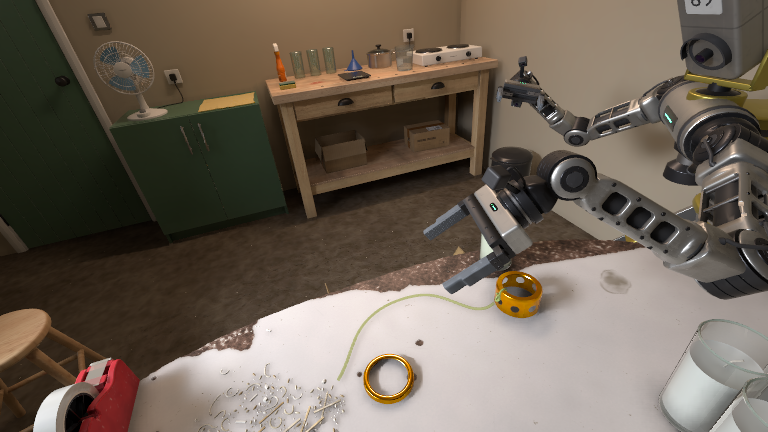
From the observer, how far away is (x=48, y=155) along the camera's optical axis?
7.151ft

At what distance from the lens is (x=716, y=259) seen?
44.8 cm

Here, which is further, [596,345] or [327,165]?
[327,165]

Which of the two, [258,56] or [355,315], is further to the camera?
[258,56]

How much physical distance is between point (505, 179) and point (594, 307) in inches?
17.01

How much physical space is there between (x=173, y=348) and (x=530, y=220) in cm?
171.4

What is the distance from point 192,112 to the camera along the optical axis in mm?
2018

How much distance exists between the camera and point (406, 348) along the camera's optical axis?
63.7 cm

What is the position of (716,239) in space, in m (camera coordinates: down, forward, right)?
(0.031, 0.457, 0.443)

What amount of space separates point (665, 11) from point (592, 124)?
69.1 cm

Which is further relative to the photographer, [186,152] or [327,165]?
[327,165]

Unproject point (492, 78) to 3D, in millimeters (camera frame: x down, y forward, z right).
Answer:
(-999, 2493, 789)

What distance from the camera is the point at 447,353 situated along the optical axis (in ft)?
2.04

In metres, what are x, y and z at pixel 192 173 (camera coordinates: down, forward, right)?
(-0.264, 2.130, -1.189)

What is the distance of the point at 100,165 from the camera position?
2304mm

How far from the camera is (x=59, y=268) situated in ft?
7.14

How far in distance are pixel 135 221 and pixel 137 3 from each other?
1455 mm

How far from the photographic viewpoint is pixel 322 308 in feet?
2.42

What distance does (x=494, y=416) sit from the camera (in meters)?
0.52

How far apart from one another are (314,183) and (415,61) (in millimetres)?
1091

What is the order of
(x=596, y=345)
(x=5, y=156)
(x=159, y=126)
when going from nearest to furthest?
1. (x=596, y=345)
2. (x=159, y=126)
3. (x=5, y=156)

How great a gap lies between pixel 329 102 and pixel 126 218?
1763 millimetres

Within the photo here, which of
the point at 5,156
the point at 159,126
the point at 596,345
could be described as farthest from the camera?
the point at 5,156
